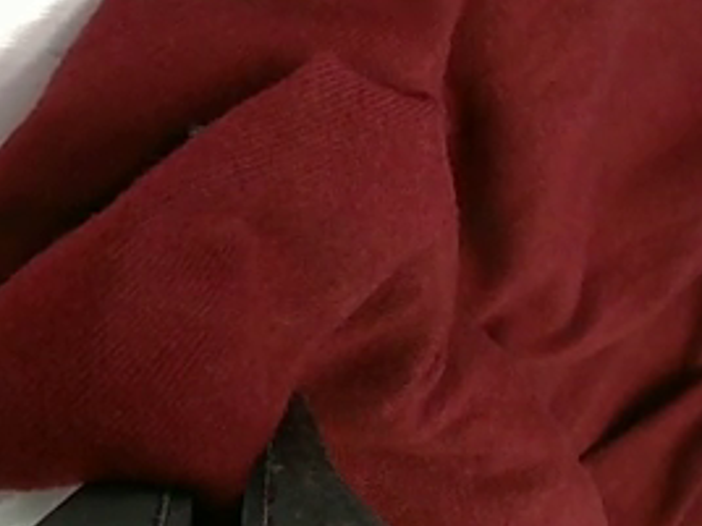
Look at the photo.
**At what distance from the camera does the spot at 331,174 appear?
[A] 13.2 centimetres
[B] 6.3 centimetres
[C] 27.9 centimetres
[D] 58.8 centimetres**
A

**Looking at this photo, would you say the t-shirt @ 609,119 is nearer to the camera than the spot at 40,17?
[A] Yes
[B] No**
B

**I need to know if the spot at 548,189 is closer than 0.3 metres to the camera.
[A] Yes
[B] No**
A

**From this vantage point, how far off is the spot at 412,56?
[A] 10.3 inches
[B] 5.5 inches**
B

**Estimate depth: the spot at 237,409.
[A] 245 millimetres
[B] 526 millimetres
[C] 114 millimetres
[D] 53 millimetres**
C

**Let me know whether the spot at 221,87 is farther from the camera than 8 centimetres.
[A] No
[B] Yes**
B

